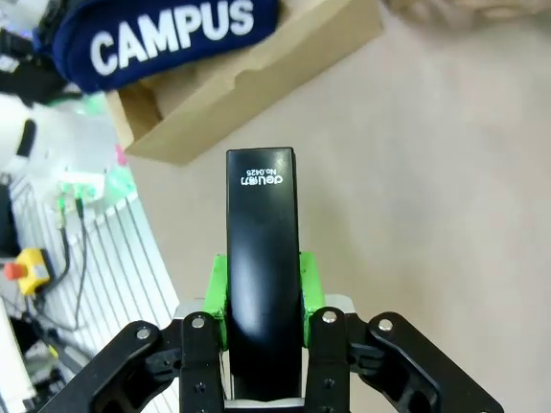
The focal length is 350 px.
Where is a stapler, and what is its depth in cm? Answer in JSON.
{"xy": [262, 260], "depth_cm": 12.3}
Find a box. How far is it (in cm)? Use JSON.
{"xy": [225, 86], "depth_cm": 25.7}
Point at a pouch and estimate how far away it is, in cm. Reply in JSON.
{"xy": [163, 24], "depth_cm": 27.7}
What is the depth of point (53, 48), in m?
0.239
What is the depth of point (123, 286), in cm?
56.2
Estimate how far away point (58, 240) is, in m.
0.637
